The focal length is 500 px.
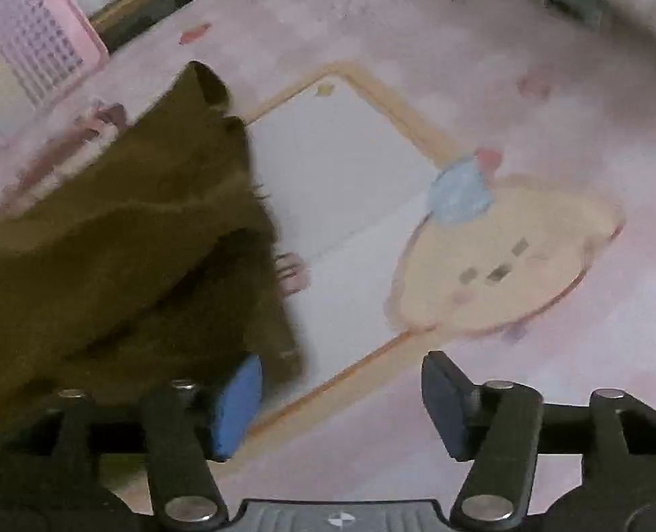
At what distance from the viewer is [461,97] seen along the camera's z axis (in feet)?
0.888

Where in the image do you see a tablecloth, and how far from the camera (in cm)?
(591, 118), 22.5 cm

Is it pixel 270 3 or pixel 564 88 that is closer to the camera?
pixel 564 88

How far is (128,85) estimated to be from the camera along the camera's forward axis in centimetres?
47.9

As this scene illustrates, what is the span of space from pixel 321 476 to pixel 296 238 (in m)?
0.124

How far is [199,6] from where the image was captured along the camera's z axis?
53.5 centimetres

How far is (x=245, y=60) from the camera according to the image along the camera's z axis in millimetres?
400

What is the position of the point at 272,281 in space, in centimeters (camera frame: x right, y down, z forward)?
(-2.7, 0.7, 24.3)

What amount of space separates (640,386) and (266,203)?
213 millimetres

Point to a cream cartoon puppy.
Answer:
(510, 259)

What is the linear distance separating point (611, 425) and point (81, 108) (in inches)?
22.92

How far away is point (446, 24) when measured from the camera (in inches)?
12.58

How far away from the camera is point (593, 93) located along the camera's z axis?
23.2cm

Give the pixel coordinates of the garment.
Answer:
(85, 266)

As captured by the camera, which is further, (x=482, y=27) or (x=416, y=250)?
(x=482, y=27)

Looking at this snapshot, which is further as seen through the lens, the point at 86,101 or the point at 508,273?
the point at 86,101

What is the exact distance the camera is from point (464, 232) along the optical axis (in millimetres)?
221

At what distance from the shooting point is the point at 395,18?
0.349 meters

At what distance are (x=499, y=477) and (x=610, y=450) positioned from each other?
2.0 centimetres

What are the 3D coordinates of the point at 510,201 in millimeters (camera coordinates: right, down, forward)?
(84, -30, 220)
